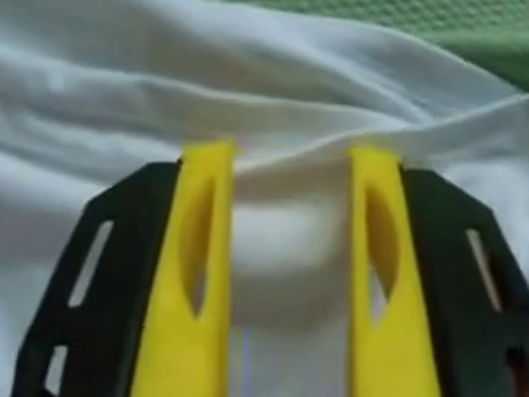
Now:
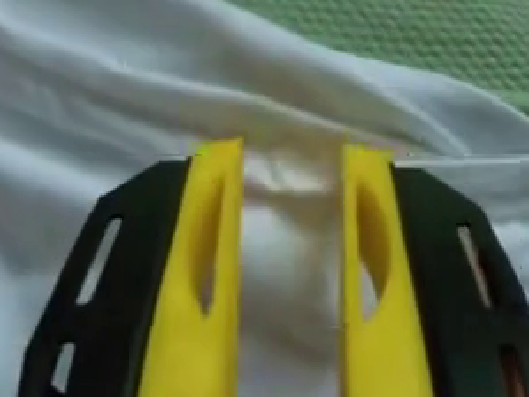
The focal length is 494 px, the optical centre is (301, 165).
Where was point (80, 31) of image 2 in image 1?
[19, 24]
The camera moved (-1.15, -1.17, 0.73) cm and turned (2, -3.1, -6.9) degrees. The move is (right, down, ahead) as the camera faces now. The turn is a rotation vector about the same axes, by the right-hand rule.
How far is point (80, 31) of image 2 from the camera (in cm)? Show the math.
In image 1: (19, 24)
Lens distortion: too large to triangulate
Depth ≈ 18.9 cm
